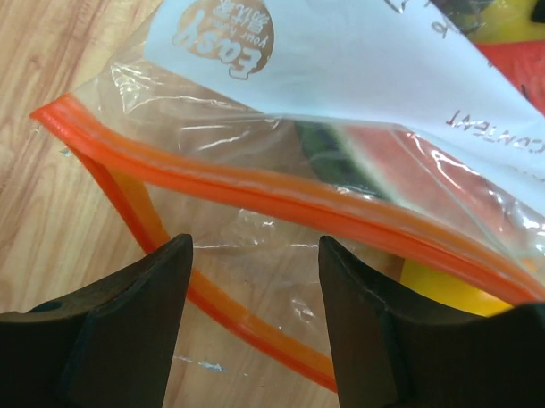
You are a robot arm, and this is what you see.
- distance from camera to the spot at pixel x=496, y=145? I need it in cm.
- 9.2cm
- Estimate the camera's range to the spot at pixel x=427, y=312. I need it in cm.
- 7.0cm
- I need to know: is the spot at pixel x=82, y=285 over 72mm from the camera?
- yes
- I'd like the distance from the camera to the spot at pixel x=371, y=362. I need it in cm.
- 7.5cm
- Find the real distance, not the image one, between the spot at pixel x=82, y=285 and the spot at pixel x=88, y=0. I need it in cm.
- 12.6cm
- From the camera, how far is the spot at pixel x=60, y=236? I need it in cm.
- 15.4cm
